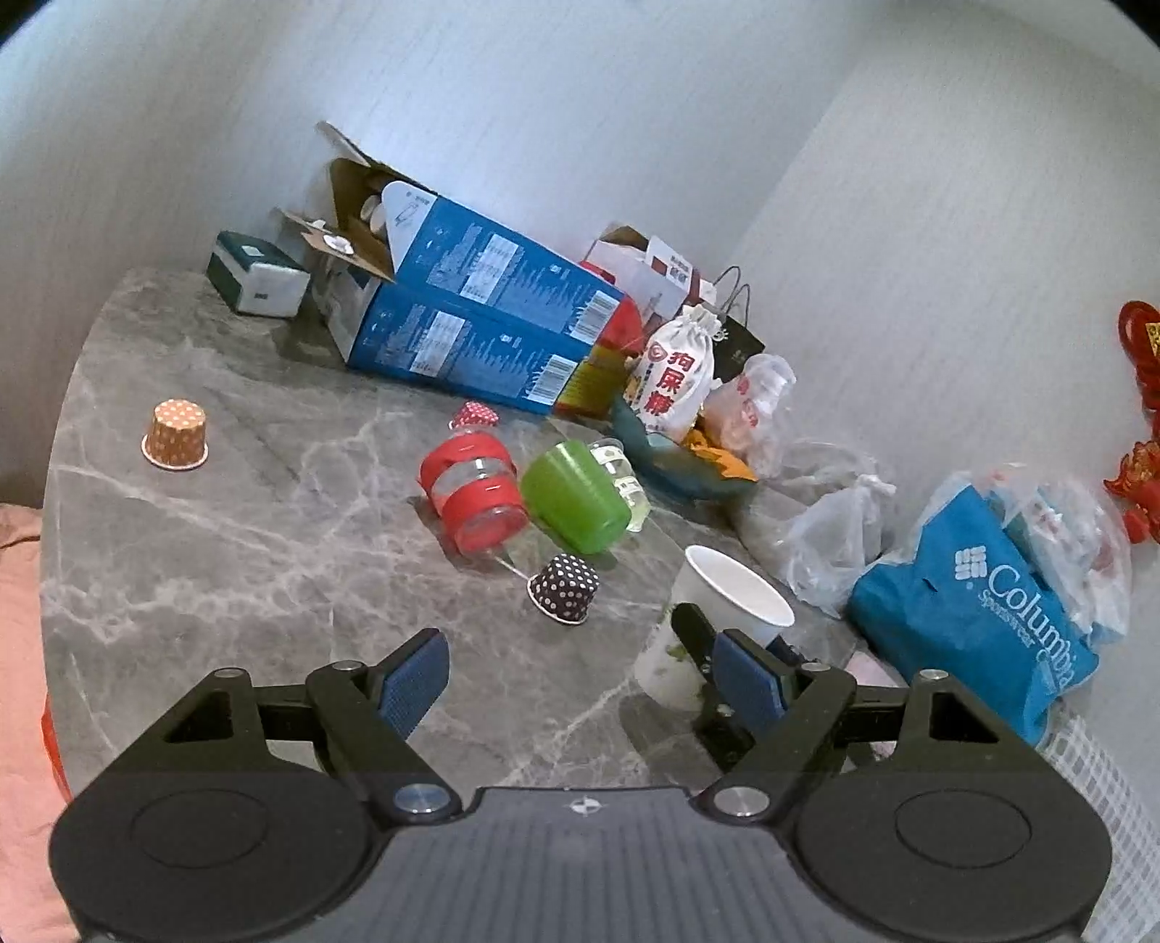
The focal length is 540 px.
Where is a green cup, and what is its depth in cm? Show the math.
Pixel: (565, 486)
Opposite edges: (541, 455), (608, 546)
Size in the image = √((608 - 541)² + (546 - 455)²) = 113 px
Actual size ≈ 9.6 cm
Depth = focal length · actual size / size in the image = 540 · 9.6 / 113 = 45.9 cm
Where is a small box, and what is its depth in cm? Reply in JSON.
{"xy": [251, 273], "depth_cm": 46.8}
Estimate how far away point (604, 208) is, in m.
0.874
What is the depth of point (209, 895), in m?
0.035
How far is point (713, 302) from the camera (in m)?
1.033
